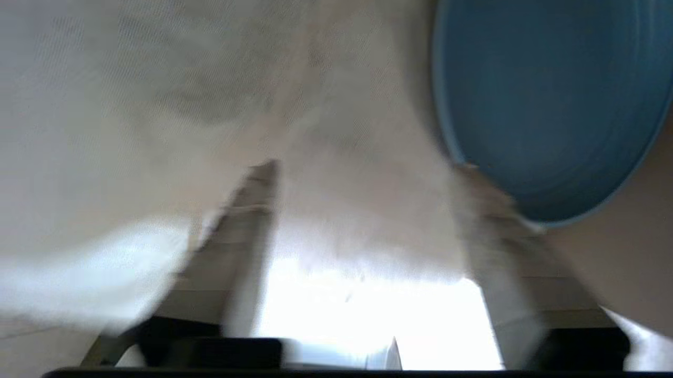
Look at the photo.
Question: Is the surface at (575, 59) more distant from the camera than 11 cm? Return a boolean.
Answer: true

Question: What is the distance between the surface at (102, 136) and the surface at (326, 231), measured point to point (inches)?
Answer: 5.4 in

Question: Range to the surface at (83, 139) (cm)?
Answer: 14.7 cm

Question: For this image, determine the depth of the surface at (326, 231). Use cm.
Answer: 23.4 cm

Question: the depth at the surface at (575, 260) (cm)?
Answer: 26.0 cm

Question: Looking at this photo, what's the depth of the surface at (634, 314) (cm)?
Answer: 22.5 cm

